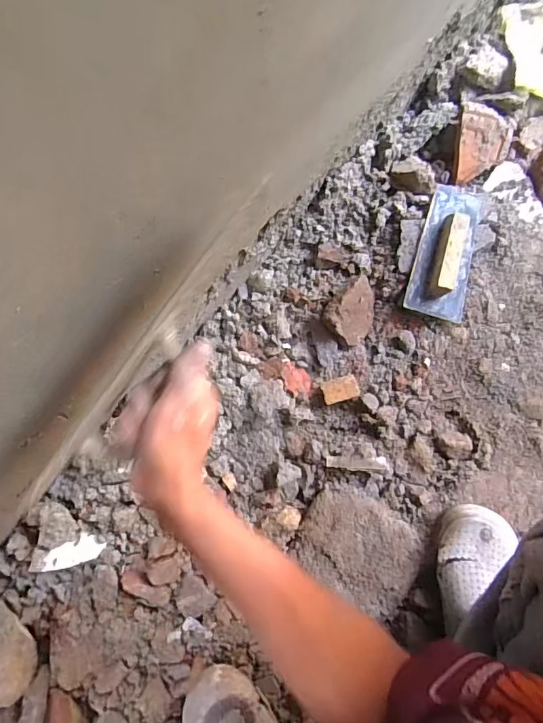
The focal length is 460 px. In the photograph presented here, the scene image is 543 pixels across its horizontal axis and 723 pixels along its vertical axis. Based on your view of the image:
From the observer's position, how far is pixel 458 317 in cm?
62.6

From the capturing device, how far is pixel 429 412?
0.628 metres

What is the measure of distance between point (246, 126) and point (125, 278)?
0.150 metres

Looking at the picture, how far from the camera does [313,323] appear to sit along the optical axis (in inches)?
25.41

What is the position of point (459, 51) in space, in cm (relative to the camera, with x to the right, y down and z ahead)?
(27.2, -44.9, 67.2)

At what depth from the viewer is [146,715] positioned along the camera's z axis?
1.898 feet

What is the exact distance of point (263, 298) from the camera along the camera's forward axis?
0.650m

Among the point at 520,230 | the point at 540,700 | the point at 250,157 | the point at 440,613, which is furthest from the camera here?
the point at 520,230

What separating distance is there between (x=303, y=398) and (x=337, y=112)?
1.123 feet

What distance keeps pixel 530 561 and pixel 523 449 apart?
1.252 feet

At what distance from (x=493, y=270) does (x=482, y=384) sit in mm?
163

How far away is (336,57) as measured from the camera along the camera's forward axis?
398mm

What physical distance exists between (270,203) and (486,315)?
34.7 centimetres

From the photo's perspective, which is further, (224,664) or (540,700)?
(224,664)

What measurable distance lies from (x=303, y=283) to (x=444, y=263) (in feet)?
0.623

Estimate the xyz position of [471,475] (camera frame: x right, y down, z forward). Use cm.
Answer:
(25.7, 14.7, 59.7)

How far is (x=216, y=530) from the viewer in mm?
339

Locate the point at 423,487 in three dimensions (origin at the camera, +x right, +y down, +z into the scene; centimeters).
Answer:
(19.6, 16.3, 59.6)

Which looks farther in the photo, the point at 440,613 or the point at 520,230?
the point at 520,230

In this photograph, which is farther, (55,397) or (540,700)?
(55,397)

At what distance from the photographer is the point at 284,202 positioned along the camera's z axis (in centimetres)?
53.3

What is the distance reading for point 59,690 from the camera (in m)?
0.588

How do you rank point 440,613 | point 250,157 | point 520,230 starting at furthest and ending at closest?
point 520,230
point 440,613
point 250,157
